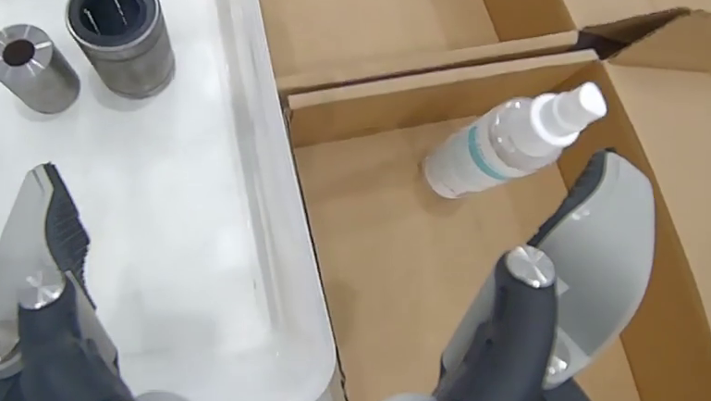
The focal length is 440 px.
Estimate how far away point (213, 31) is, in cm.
33.0
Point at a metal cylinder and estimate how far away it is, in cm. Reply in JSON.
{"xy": [113, 12], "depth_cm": 27.0}
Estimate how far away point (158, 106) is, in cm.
30.9
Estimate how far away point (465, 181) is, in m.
0.271
